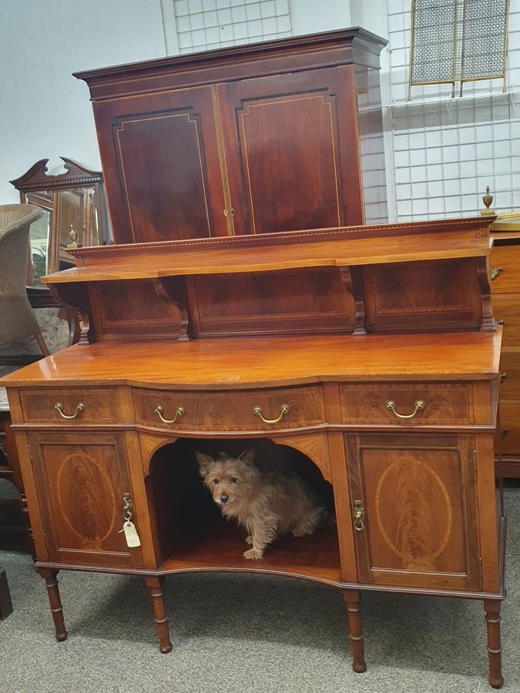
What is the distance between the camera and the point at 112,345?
2.86 m

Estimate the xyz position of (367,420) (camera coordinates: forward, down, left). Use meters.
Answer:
(2.11, 0.21, -0.31)

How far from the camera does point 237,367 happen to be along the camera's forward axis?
2.30 m

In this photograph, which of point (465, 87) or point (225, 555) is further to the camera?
point (465, 87)

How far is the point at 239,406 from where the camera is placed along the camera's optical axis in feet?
7.21

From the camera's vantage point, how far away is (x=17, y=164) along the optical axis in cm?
482

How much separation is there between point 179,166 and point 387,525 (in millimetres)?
1942

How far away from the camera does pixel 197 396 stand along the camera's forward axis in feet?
7.29

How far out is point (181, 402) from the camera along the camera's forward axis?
2248 millimetres

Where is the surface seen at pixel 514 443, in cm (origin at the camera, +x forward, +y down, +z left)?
(334, 44, -116)

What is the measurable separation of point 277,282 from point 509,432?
1.40 meters

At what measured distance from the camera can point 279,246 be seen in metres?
2.66

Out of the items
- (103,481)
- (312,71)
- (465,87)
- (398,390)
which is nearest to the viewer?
(398,390)

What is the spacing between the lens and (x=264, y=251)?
2674 millimetres

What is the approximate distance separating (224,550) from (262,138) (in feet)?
5.83

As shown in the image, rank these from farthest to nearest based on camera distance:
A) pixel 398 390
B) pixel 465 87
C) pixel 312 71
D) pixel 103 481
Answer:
pixel 465 87
pixel 312 71
pixel 103 481
pixel 398 390

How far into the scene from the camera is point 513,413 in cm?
331

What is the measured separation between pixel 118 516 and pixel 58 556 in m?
0.30

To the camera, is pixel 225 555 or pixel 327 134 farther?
pixel 327 134

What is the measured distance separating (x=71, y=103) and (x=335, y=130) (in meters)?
2.21

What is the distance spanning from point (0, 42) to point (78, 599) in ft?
11.9

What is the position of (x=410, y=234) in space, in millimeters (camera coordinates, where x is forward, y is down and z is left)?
(2486, -379, -511)

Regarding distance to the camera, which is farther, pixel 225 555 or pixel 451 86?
pixel 451 86
